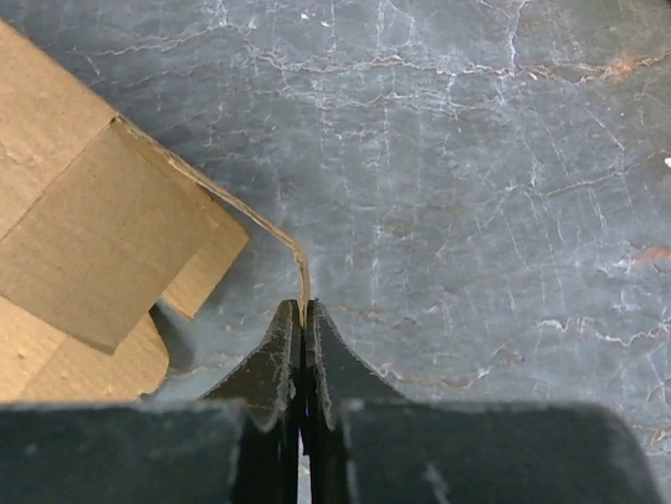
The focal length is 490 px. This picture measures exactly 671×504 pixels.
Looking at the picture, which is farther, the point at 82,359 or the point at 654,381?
the point at 654,381

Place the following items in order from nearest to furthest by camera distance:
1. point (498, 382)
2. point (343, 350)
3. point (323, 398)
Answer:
point (323, 398) < point (343, 350) < point (498, 382)

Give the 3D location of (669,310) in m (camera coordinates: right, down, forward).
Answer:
(0.168, 0.030, 0.251)

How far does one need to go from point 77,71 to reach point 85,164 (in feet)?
0.177

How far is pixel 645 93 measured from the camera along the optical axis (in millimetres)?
263

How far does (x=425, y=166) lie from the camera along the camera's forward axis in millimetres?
237

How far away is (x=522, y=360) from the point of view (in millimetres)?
235

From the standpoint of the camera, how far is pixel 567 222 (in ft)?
0.809

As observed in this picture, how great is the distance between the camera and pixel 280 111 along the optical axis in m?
0.227

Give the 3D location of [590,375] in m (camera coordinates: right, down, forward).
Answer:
(0.124, 0.060, 0.240)

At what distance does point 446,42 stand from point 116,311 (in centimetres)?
20.2

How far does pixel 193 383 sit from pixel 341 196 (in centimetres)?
10.7

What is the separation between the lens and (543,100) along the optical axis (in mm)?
252

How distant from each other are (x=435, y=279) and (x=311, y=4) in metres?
0.146

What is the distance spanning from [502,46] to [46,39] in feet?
0.719

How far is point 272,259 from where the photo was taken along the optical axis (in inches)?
8.61

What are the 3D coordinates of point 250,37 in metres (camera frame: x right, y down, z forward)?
(-0.040, -0.101, 0.228)

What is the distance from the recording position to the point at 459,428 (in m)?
0.033

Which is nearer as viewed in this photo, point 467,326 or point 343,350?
point 343,350

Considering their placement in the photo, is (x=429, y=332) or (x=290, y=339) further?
(x=429, y=332)

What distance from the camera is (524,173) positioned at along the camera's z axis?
245 millimetres

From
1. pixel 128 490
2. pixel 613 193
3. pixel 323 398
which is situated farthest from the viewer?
pixel 613 193

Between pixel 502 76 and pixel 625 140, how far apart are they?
0.240 ft
